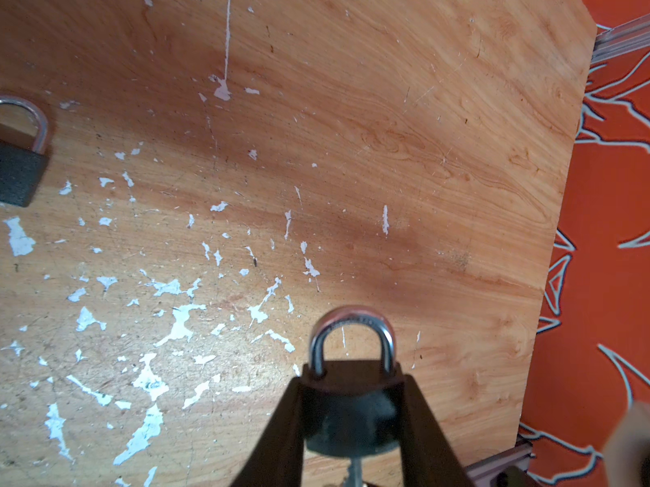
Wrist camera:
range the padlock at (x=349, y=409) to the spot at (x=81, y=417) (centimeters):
20.3
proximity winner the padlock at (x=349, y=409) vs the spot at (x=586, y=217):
padlock at (x=349, y=409)
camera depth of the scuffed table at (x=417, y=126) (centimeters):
28.0
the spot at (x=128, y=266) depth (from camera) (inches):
7.5
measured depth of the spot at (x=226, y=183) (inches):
8.2
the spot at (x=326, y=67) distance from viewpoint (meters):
0.229
